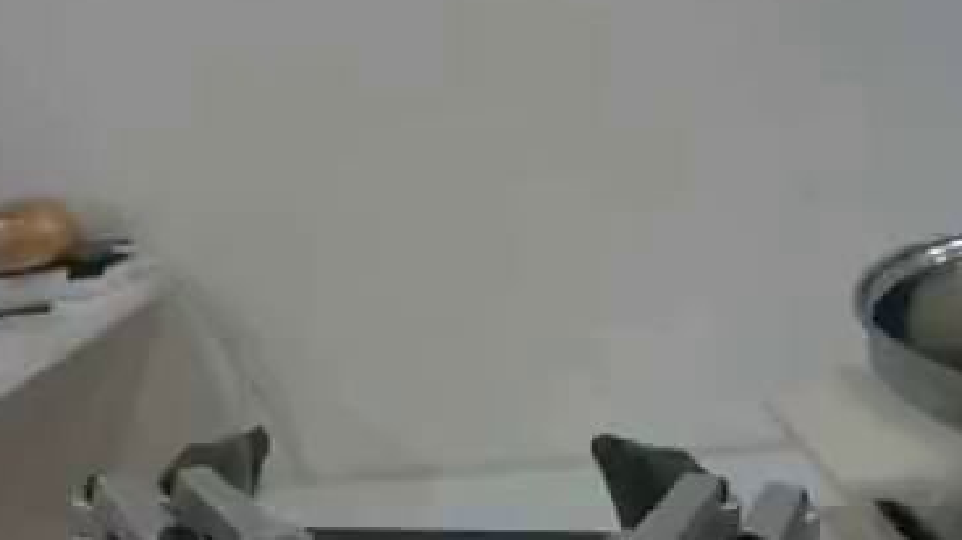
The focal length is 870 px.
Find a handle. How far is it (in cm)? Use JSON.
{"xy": [892, 454], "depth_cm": 28.3}
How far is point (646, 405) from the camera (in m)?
0.708
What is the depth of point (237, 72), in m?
0.736
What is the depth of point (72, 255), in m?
0.724
